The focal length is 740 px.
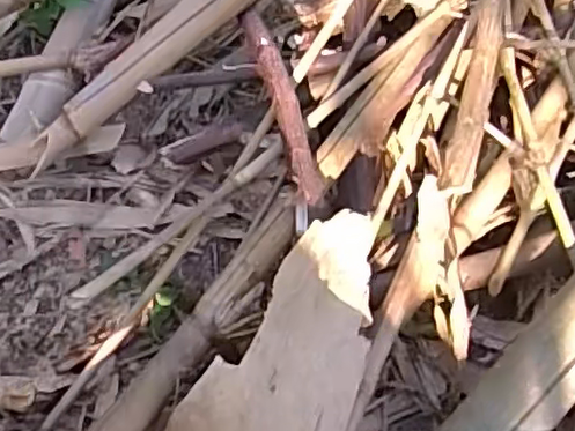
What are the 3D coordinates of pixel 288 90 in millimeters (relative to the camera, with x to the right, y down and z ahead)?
(1, -113, 661)

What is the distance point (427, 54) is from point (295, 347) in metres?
0.313

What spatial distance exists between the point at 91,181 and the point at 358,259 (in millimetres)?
294

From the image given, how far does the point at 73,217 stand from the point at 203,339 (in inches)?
8.18

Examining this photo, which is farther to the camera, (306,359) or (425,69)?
(425,69)

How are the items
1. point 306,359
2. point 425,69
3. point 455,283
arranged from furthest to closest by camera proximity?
1. point 425,69
2. point 455,283
3. point 306,359

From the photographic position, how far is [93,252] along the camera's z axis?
698 mm

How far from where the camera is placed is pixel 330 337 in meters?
0.558

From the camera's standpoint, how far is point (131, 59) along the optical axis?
0.685 metres

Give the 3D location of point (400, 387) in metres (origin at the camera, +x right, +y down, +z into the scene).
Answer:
(0.093, 0.139, 0.632)

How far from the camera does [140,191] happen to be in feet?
2.377

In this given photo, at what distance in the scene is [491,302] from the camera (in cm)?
68.9

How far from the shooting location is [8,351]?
643 millimetres

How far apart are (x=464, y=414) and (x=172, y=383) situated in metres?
0.212

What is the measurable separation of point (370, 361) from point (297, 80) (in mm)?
274

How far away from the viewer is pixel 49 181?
71.8 cm

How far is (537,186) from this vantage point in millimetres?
630

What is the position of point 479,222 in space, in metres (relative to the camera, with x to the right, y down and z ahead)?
(0.168, 0.004, 0.654)

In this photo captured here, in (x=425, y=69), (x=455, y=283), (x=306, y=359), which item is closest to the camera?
(x=306, y=359)

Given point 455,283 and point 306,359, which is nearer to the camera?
point 306,359

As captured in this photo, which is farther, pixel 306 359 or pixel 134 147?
pixel 134 147

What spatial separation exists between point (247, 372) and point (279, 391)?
0.031 metres

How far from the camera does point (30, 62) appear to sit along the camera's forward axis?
727 mm
